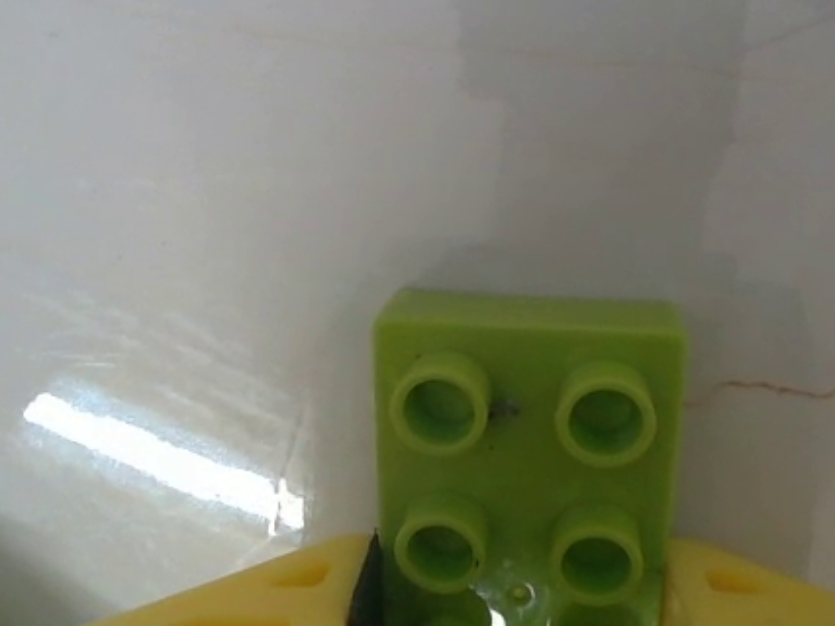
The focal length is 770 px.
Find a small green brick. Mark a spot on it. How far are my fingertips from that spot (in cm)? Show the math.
Where the fingertips would meet: pixel (516, 574), depth ~ 9.4 cm
Small green brick: pixel (524, 411), depth ~ 7.9 cm
Ahead = object depth - fingertip depth = 7.9 - 9.4 = -1.5 cm
Right of the fingertips ~ 0.1 cm
Down from the fingertips ~ -2.2 cm
Total distance = sqrt(ahead**2 + right**2 + down**2) = sqrt((-1.5)**2 + 0.1**2 + (-2.2)**2) = 2.7 cm
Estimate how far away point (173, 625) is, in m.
0.070
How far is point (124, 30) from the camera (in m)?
0.080
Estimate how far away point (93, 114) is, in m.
0.083
